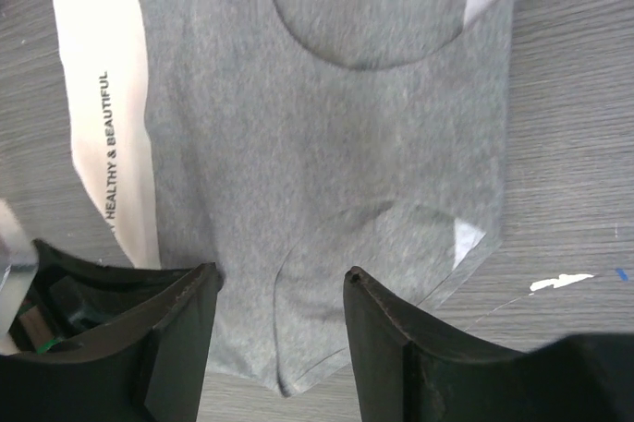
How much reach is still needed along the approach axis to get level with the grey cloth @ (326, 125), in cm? 11.2 centimetres
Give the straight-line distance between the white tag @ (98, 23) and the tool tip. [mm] 231 millimetres
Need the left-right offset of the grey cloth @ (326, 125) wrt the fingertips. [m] right: 0.027 metres
